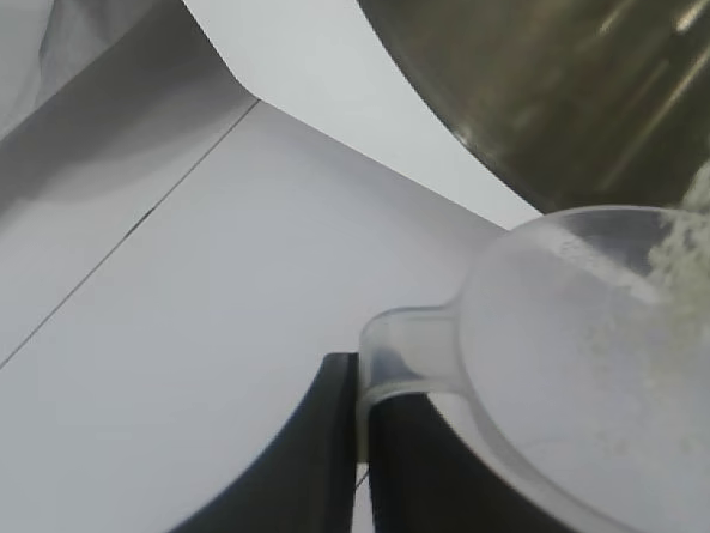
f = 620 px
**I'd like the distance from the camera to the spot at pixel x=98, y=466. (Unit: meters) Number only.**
0.630

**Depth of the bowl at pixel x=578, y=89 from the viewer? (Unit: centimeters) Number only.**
21.2

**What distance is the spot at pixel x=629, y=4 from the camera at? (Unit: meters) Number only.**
0.204

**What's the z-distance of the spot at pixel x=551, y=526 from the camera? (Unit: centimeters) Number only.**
6.6

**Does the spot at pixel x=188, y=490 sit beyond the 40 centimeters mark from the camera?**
yes

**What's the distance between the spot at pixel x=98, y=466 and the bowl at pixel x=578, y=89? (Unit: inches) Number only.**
23.4

